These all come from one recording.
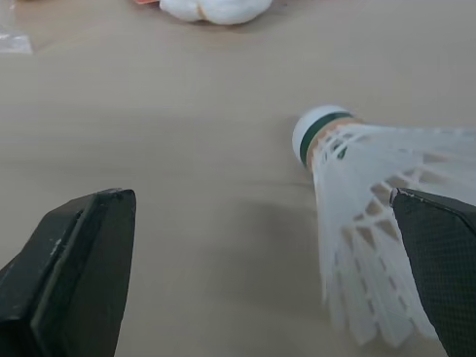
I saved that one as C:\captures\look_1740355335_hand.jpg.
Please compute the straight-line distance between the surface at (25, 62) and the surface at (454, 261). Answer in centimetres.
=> About 26.1 cm.
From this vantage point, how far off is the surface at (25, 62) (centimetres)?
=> About 24.0 cm.
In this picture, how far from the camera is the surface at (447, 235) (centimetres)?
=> About 7.8 cm.
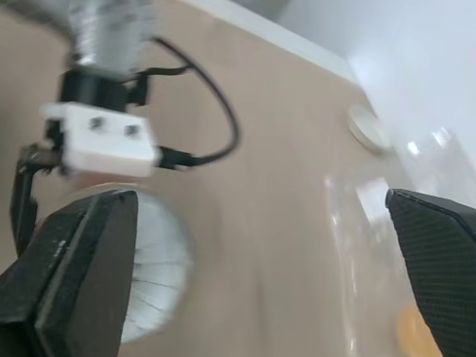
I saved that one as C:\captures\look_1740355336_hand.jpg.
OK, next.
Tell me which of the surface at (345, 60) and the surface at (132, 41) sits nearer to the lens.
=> The surface at (132, 41).
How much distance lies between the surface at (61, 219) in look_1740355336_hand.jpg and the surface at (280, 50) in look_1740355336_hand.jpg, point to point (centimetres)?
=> About 75.1 cm.
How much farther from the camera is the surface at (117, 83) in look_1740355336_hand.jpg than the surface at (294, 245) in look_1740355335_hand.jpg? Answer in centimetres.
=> 11.5 cm.
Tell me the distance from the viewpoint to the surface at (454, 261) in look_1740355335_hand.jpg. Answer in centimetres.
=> About 7.6 cm.
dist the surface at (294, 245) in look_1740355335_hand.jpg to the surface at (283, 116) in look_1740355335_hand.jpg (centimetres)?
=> About 6.9 cm.
